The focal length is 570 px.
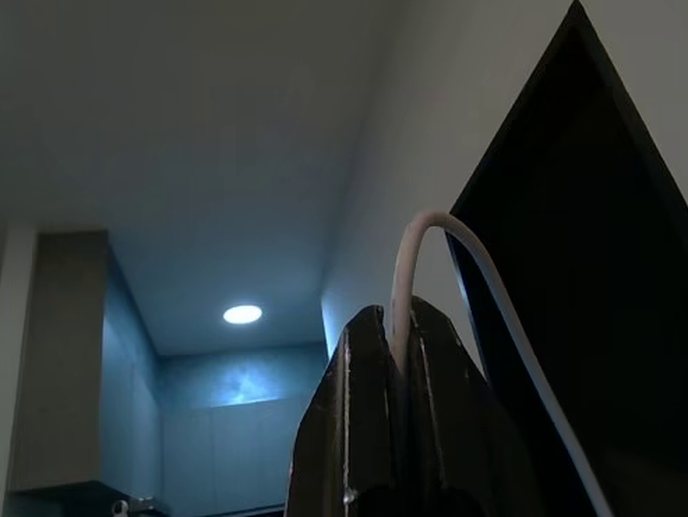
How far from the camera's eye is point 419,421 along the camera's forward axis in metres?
0.075

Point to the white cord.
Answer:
[472,242]

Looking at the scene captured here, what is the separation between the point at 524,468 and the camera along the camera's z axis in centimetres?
7.2

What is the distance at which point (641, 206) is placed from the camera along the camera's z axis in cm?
88.5

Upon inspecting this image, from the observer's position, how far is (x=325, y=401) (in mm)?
80

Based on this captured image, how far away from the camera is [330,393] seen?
3.19 inches

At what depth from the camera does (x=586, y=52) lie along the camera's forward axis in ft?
3.105
